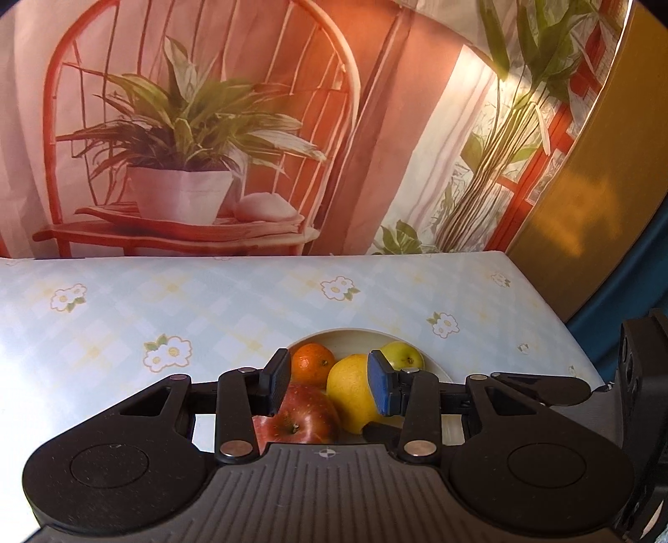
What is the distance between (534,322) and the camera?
42.5 centimetres

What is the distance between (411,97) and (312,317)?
0.31 m

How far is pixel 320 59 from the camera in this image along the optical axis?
289mm

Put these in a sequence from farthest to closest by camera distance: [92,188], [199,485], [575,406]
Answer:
[92,188], [575,406], [199,485]

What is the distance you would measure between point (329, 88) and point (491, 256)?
16.54 inches

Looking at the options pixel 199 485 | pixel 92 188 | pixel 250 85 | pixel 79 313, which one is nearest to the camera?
pixel 199 485

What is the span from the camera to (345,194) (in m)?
0.46

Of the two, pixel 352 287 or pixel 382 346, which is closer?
pixel 382 346

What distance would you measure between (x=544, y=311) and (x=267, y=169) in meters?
0.51

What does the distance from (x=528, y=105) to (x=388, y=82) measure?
0.28m

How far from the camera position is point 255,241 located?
0.45 meters

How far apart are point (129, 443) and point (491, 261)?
1.923 feet

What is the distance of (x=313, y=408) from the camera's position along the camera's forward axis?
0.610 ft

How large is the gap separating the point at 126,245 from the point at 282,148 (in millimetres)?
267

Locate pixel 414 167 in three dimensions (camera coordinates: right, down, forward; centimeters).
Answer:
(13.7, -18.0, 45.7)

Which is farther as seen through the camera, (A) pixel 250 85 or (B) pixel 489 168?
(B) pixel 489 168

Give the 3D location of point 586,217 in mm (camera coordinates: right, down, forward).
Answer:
(619, -154, 545)

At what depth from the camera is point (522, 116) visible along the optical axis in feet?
1.34

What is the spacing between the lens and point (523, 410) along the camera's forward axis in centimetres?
7.0

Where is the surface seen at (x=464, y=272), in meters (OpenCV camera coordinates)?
(0.217, -0.014, 0.466)

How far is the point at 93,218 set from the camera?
1.139 ft

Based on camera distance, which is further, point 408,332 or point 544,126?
point 544,126

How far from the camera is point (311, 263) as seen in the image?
390 mm
